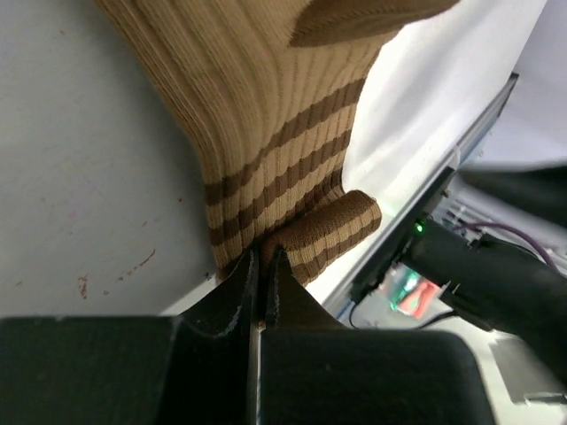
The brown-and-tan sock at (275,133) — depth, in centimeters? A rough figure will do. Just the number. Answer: 11
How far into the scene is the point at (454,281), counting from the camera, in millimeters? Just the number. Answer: 357
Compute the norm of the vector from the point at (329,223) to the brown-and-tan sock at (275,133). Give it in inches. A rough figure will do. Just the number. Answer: 2
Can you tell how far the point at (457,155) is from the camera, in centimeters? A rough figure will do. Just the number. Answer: 42
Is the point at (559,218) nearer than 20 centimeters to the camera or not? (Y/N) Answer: Y.
